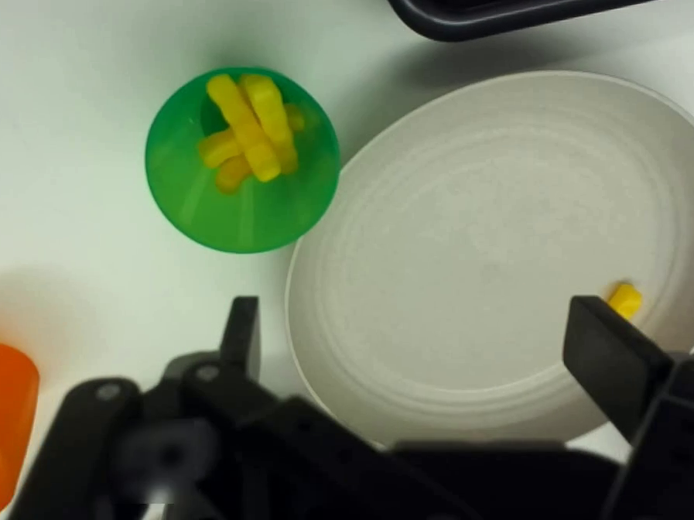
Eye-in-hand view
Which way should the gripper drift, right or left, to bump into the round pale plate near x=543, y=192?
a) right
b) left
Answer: a
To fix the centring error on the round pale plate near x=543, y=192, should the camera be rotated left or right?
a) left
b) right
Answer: b
